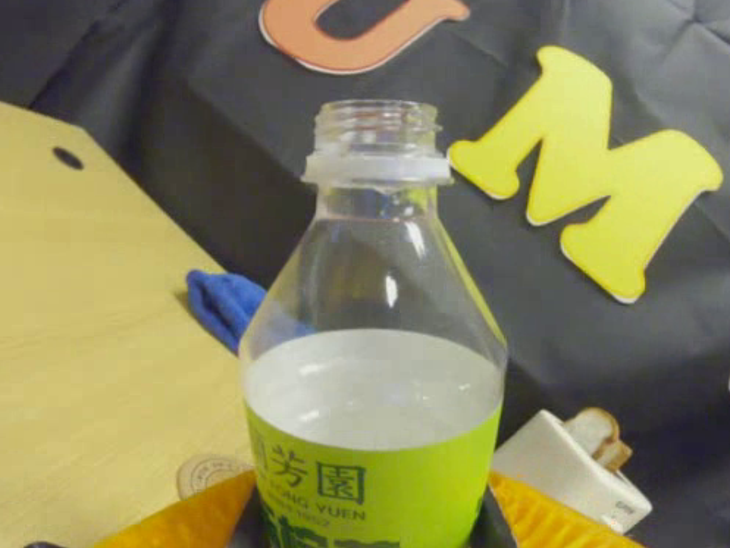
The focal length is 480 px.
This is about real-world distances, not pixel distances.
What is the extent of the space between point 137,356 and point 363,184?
341mm

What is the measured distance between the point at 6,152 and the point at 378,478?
0.66 meters

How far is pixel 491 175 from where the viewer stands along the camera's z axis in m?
0.66

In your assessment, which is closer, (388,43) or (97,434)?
(97,434)

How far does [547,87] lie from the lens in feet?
2.18

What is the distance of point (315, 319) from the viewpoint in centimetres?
9.6

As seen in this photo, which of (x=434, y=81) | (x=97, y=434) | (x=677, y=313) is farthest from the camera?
(x=434, y=81)

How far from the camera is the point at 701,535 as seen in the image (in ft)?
1.66

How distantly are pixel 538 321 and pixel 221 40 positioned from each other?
2.529 ft

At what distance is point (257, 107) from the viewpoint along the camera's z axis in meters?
0.72

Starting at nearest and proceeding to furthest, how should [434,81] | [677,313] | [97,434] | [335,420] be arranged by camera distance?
[335,420] < [97,434] < [677,313] < [434,81]

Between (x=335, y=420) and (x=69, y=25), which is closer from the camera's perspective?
(x=335, y=420)

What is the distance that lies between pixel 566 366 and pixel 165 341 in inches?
20.17

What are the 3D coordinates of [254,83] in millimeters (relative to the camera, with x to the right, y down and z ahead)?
(-190, -368, 731)

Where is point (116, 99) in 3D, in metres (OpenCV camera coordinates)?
(-0.501, -0.392, 0.790)

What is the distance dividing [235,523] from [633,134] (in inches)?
30.21

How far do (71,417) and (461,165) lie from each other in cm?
61.3

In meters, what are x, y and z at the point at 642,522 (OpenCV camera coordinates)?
(0.434, 0.451, 0.551)

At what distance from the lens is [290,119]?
715 mm

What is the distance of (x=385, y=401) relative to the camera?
0.09 metres

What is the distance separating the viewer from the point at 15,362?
0.791ft

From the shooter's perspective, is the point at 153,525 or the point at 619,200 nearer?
the point at 153,525

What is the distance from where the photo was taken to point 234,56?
0.74 m
